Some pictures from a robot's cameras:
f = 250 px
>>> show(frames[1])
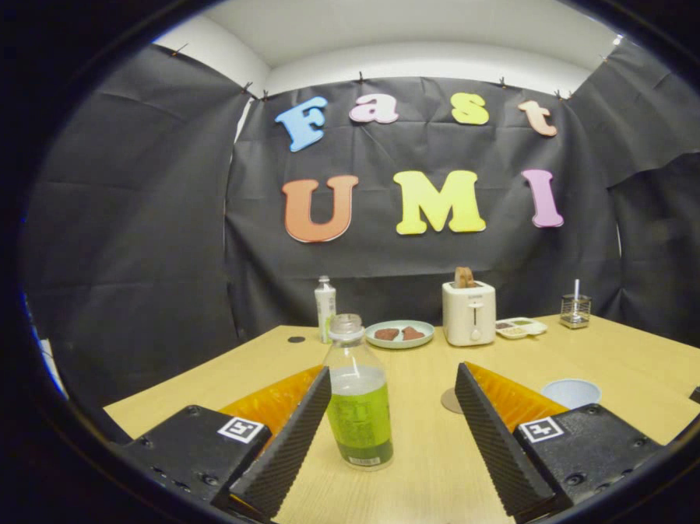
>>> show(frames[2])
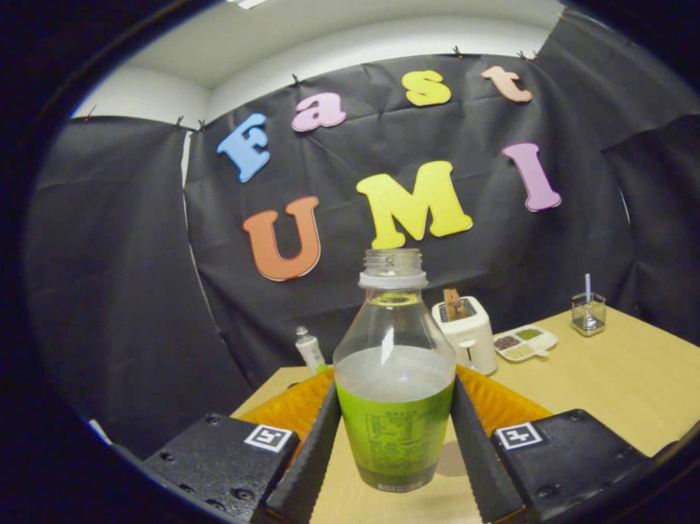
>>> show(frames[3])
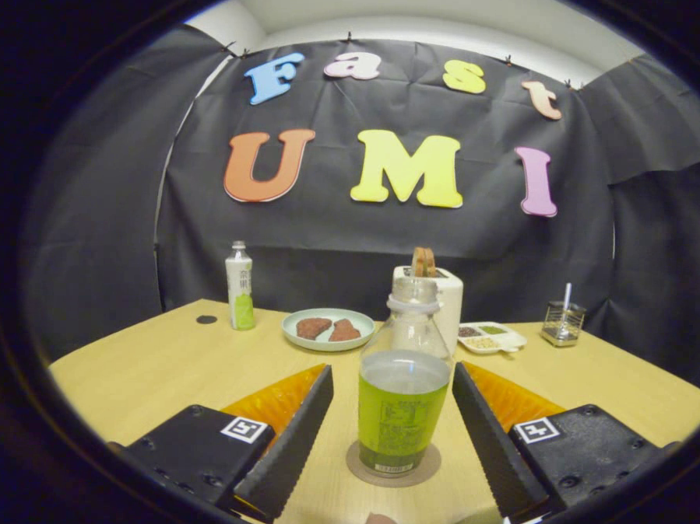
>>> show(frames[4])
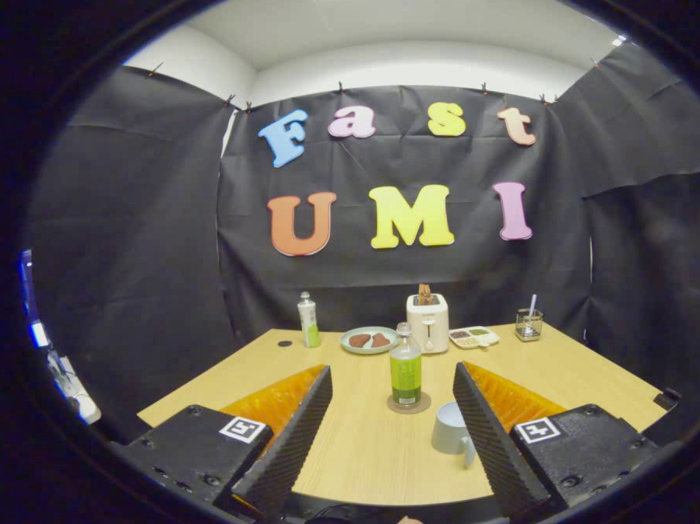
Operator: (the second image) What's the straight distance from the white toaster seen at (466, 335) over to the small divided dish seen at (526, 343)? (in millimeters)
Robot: 246 mm.
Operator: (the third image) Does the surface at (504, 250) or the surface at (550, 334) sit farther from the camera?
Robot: The surface at (504, 250).
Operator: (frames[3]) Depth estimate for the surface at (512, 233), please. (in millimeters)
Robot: 686 mm.
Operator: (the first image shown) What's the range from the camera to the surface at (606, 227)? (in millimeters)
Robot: 691 mm.
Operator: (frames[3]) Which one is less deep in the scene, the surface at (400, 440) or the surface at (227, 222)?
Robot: The surface at (400, 440).
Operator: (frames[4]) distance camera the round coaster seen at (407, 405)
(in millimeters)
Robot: 428 mm.
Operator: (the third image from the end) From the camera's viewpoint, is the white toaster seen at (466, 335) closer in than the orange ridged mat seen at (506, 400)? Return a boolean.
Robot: False
